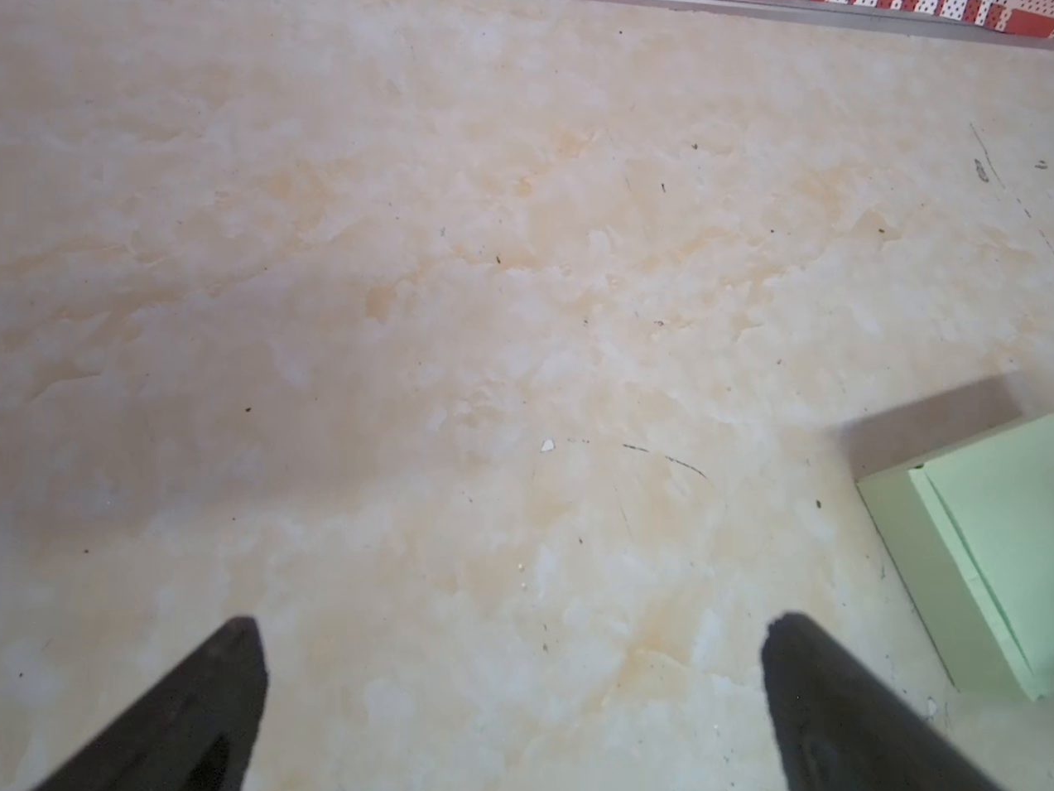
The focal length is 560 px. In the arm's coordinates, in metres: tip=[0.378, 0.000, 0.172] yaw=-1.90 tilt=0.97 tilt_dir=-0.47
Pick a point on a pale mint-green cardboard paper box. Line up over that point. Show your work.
Pale mint-green cardboard paper box: pixel (1005, 518)
Where the gripper would land: (434, 653)
Gap right in the image ≈ 0.276 m
Gap up in the image ≈ 0.052 m
Image right, in the arm's axes = (cos(yaw), sin(yaw)) = (cos(-1.90), sin(-1.90)) = (-0.323, -0.946)
Image up, in the arm's axes = (-sin(yaw), cos(yaw)) = (0.946, -0.323)
Move = gap right × image right + gap up × image up = 0.276 × (-0.323, -0.946) + 0.052 × (0.946, -0.323) = (-0.040, -0.278) m
New position = tip + move = (0.378, 0.000) + (-0.040, -0.278) = (0.338, -0.278) m
Length of the move = √((-0.040)² + (-0.278)²) = 0.281 m
Lined up before the move (within 0.02 m)? 0.281 ≥ 0.02, so no
